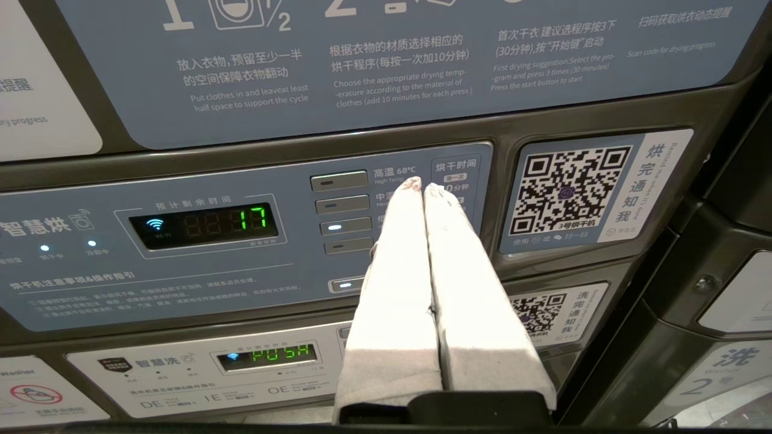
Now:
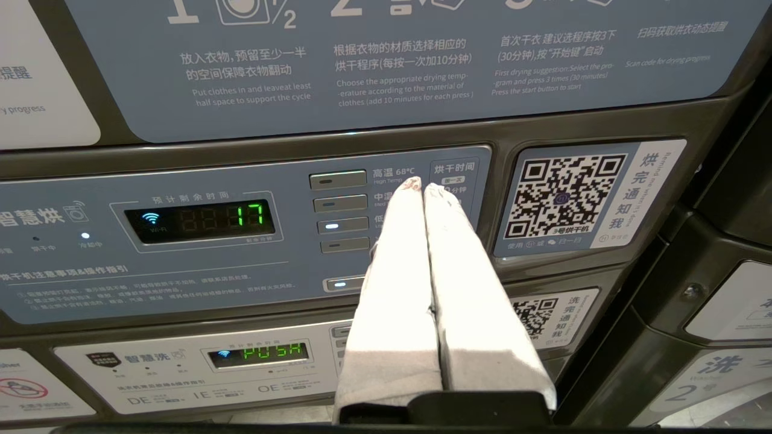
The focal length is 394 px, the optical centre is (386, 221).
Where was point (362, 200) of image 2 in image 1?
[364, 200]
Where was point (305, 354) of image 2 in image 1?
[313, 355]
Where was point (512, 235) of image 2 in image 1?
[517, 232]
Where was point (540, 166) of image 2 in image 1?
[543, 161]
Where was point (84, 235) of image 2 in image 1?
[91, 243]
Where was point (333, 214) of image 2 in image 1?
[335, 215]
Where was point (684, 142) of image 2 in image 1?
[690, 132]
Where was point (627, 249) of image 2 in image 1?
[635, 242]
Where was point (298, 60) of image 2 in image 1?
[294, 62]
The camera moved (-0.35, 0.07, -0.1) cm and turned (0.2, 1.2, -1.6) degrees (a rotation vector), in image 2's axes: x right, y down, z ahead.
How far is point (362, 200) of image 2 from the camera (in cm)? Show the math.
In image 1: (364, 200)
Lens distortion: small
Without the rotation = (364, 200) rotated by (-0.2, -1.2, 1.6) degrees = (356, 201)
Disparity in x = 356 − 362 = -6 px, too small to triangulate
Depth ≈ 24.9 cm
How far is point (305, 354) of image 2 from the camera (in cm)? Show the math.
In image 1: (313, 355)
Lens distortion: small
Without the rotation = (313, 355) rotated by (-0.2, -1.2, 1.6) degrees = (301, 355)
Disparity in x = 301 − 305 = -4 px, too small to triangulate
Depth ≈ 36.0 cm
